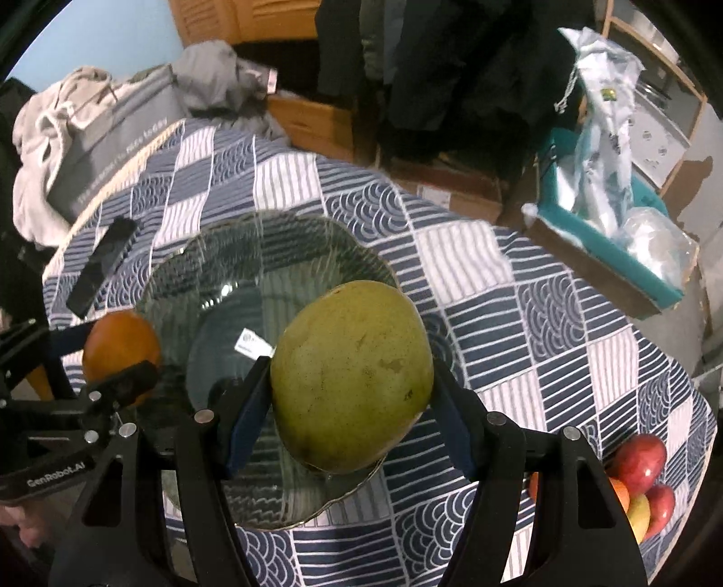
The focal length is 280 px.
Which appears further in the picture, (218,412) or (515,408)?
(515,408)

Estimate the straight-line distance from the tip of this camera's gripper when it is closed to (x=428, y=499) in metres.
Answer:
0.12

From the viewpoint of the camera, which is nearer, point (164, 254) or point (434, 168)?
point (164, 254)

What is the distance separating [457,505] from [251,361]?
0.20 m

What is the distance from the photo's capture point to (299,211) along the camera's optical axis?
10.76 inches

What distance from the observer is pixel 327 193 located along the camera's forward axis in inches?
10.87

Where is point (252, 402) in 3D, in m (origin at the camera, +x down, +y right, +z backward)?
(0.035, -0.031, -0.080)

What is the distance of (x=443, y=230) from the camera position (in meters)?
0.23

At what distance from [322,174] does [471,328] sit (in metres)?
0.22

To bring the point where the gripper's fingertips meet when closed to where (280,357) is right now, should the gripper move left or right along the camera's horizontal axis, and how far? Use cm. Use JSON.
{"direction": "left", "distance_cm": 2.6}

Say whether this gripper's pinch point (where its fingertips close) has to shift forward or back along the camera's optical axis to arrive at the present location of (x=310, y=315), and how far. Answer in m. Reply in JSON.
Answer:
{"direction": "back", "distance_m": 0.032}

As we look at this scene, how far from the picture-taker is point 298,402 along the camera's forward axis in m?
0.08

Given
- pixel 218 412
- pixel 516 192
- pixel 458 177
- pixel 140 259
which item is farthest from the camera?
pixel 458 177

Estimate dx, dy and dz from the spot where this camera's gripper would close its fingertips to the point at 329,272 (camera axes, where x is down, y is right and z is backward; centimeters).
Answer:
(-5.3, -1.9, -11.5)

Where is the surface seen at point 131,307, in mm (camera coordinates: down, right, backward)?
(18, -252, -250)

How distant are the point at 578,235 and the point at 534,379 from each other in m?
0.26

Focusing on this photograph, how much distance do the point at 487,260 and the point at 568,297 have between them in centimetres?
9.5

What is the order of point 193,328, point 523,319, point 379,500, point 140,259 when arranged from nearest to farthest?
1. point 379,500
2. point 523,319
3. point 193,328
4. point 140,259

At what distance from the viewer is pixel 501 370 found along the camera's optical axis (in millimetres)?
188

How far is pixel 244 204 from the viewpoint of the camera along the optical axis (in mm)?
283

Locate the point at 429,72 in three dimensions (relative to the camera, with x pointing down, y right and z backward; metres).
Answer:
(-0.337, 0.122, -0.317)

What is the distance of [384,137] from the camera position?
2.271 feet

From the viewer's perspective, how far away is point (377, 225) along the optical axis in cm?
24.9

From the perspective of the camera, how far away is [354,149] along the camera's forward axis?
712mm

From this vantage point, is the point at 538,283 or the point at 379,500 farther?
the point at 538,283

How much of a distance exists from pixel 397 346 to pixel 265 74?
930 mm

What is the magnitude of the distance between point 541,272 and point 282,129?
33.48 inches
